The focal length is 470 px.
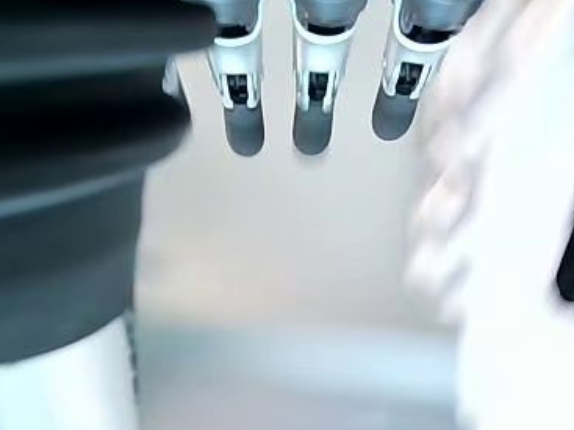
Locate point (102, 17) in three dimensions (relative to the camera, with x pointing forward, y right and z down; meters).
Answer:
(0.056, -0.021, -0.022)

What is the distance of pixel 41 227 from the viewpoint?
0.069 meters

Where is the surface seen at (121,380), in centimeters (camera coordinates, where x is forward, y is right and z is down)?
(9.7, -3.5, 3.5)

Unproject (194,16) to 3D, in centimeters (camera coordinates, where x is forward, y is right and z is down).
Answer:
(6.5, -1.2, -2.6)

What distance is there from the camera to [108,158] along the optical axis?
0.212 ft

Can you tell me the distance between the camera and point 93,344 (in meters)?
0.089

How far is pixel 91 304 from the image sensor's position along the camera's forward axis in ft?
0.270

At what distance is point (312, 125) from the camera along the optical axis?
0.186m

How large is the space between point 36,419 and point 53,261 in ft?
0.122

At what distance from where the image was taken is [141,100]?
0.068 meters

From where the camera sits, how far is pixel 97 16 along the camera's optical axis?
0.184 feet

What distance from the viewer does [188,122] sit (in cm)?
7.4

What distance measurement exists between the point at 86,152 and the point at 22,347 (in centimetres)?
3.9

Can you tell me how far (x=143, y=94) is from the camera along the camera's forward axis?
69 millimetres
